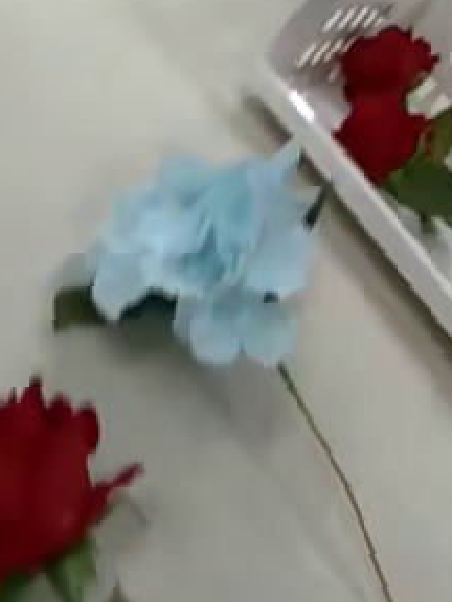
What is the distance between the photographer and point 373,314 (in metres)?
0.590

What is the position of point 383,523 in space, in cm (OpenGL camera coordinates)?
(9.2, -12.9, -47.9)

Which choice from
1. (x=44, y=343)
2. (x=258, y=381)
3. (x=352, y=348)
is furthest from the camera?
(x=352, y=348)

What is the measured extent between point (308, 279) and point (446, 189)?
0.483ft

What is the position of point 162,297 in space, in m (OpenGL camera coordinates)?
(-0.035, 0.002, -0.462)

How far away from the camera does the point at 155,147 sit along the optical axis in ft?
1.787

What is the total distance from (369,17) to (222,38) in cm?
13.8

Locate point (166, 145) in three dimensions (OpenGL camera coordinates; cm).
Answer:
(-4.0, 10.6, -55.2)

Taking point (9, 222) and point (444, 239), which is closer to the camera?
point (9, 222)

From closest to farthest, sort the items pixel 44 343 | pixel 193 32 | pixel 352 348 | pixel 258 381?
pixel 44 343 → pixel 258 381 → pixel 352 348 → pixel 193 32

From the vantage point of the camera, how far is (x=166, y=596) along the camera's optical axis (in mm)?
373

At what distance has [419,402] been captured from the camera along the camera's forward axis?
1.857 ft

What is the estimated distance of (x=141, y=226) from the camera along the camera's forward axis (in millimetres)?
401

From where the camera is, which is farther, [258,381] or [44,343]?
[258,381]

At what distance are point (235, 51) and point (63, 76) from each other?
202mm

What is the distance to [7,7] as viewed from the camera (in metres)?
0.533

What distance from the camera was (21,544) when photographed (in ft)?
0.963

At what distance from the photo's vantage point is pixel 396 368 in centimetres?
57.1

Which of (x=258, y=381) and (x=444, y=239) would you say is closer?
(x=258, y=381)

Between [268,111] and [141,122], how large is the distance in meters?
0.147

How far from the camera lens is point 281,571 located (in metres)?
0.418

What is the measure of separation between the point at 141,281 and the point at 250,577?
0.153 meters

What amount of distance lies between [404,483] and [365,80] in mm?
344
